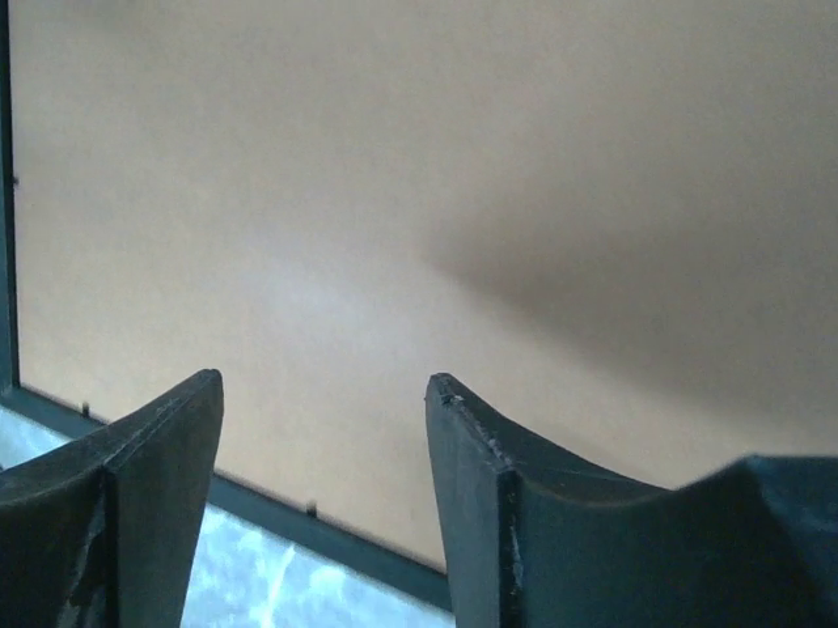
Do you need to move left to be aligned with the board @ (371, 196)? nope
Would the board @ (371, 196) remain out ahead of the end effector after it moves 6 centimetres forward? yep
